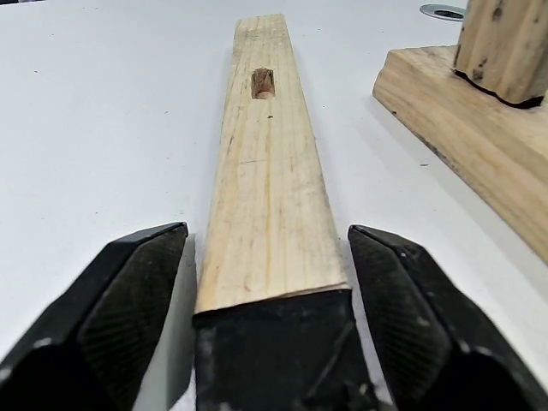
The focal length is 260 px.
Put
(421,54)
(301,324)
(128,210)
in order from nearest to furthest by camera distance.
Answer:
(301,324) → (128,210) → (421,54)

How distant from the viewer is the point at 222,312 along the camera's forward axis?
62mm

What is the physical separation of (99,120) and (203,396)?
0.170 m

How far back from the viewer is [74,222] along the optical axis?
113 millimetres

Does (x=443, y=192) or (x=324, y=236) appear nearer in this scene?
(x=324, y=236)

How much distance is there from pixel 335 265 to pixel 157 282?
0.054 meters

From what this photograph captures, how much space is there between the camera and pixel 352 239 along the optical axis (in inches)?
3.87

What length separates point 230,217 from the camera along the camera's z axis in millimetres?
80

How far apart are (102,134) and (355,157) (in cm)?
14.5

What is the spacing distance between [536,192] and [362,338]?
0.286ft

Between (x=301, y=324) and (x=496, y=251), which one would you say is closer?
(x=301, y=324)

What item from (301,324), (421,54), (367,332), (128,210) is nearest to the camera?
(301,324)

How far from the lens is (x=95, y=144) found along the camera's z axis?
0.145 meters

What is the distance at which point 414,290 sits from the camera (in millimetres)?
60

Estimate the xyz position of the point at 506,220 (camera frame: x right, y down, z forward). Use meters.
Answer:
(0.099, 0.000, 0.110)

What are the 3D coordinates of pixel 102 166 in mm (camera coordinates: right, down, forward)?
(-89, -27, 134)

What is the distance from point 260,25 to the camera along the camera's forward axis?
185 mm

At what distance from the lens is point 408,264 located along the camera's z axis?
6.5 cm

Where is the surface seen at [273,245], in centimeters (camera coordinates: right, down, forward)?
(0.0, 0.7, 7.2)

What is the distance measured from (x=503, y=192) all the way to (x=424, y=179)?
0.101ft

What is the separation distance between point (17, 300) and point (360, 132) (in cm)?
17.6

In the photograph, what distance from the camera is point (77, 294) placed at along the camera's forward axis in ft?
0.183
